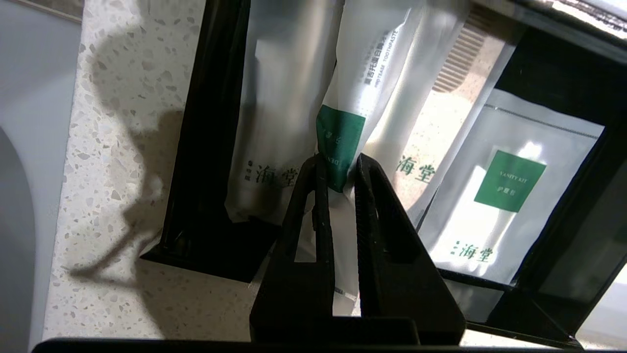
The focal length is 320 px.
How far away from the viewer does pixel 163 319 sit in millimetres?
194

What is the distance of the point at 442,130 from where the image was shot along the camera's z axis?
6.05 inches

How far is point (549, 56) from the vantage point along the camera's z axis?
147 millimetres

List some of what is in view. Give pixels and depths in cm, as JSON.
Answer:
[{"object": "long thin packet", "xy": [362, 74], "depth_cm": 11.4}, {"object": "drawer", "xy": [205, 122], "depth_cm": 13.3}, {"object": "green label", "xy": [504, 195], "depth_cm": 16.5}]

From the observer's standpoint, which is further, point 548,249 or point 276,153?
point 548,249

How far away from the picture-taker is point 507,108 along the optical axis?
0.501ft

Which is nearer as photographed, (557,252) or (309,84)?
(309,84)

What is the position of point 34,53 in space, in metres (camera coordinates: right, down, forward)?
(-0.303, -0.137, 0.343)

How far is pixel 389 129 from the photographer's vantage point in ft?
0.489

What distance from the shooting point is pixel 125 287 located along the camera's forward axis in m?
0.185

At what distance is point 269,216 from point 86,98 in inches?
4.17

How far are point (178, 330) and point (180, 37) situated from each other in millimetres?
169

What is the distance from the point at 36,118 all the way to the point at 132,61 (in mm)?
315

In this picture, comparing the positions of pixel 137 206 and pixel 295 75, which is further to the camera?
pixel 137 206

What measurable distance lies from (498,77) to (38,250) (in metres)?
0.540

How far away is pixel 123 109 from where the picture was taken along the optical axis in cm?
15.6

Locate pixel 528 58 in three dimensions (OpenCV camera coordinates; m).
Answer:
(0.100, -0.057, 0.146)

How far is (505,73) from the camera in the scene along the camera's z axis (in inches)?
5.81
